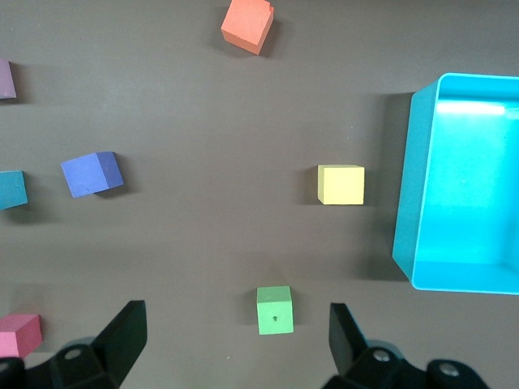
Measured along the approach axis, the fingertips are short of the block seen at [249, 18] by 33.5 cm.
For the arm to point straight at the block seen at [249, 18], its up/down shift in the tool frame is 28.7 cm up.
